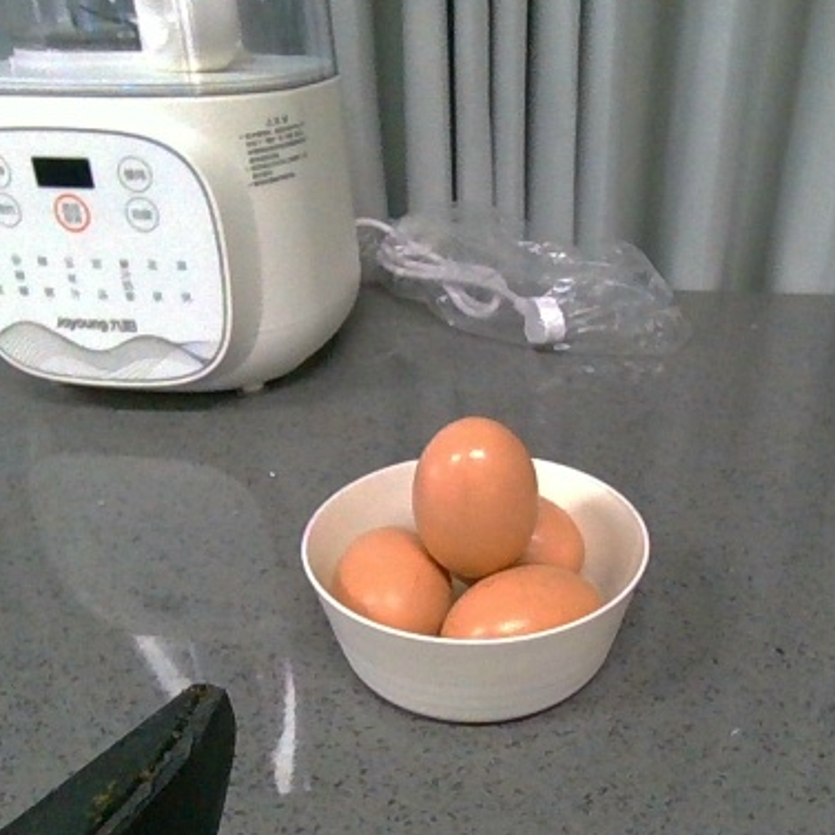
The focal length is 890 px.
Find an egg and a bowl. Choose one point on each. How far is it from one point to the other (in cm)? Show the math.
Egg: pixel (472, 483), depth: about 28.6 cm
Bowl: pixel (444, 678), depth: about 27.0 cm
Gap across the image: about 6.1 cm
Depth gap = 28.6 - 27.0 = 1.6 cm
Distance = sqrt(gap across the image^2 + depth gap^2) = sqrt(6.1^2 + 1.6^2) = 6.3 cm
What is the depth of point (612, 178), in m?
0.678
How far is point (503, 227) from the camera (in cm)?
67.6
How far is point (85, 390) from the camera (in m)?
0.532
